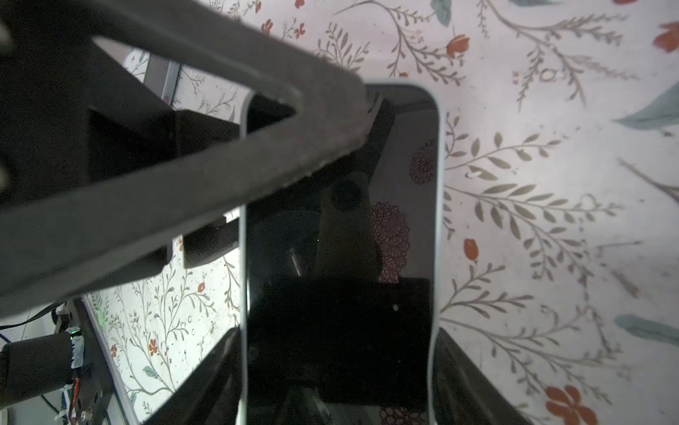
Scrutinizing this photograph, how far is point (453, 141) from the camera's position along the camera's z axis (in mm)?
125

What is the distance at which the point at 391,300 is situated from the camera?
0.289 ft

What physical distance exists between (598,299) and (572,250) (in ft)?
0.059

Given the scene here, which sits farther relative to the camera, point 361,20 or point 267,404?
point 361,20

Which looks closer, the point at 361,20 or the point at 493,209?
the point at 493,209

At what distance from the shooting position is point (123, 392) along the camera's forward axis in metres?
0.258

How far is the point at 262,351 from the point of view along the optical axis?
8.5cm

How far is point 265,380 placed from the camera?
0.085 m

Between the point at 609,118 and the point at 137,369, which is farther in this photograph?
the point at 137,369

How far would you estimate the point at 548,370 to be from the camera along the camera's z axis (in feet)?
0.312

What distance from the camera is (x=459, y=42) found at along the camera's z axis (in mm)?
130

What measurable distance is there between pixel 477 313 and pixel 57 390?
50.3 cm

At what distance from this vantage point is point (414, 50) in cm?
14.2

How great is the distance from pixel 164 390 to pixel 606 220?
0.337 meters

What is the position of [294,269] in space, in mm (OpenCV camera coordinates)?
(-16, 22, 88)

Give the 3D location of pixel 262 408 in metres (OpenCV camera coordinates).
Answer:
(-0.027, 0.068, 0.085)
